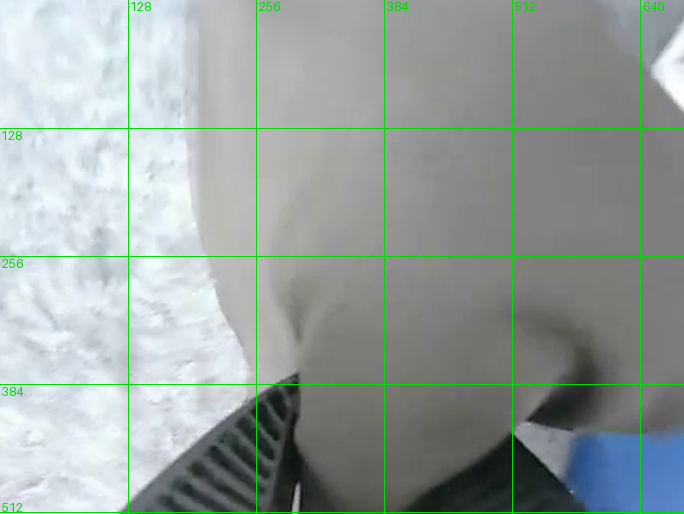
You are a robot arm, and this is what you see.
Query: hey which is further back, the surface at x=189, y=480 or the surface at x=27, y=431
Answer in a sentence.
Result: Depth comparison of the surface at x=189, y=480 and the surface at x=27, y=431: the farther is the surface at x=27, y=431.
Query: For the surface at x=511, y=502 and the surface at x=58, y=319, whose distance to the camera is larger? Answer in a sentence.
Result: Depth comparison of the surface at x=511, y=502 and the surface at x=58, y=319: the farther is the surface at x=58, y=319.
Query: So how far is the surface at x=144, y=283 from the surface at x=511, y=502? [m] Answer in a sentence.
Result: Between the surface at x=144, y=283 and the surface at x=511, y=502, the distance is 0.195 meters.
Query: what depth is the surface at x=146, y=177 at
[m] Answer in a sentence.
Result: Looking through the camera, the surface at x=146, y=177 is about 0.258 meters away.
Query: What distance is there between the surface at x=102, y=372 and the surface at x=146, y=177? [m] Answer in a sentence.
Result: Between the surface at x=102, y=372 and the surface at x=146, y=177, the distance is 0.075 meters.
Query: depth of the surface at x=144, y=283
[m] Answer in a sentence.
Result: By my estimate, the surface at x=144, y=283 is 0.263 meters from the camera.
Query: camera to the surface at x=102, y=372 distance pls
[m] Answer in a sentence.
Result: The camera sees the surface at x=102, y=372 at a depth of 0.271 meters.
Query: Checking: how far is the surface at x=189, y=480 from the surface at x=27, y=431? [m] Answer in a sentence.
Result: The actual distance between the surface at x=189, y=480 and the surface at x=27, y=431 is close to 0.206 meters.
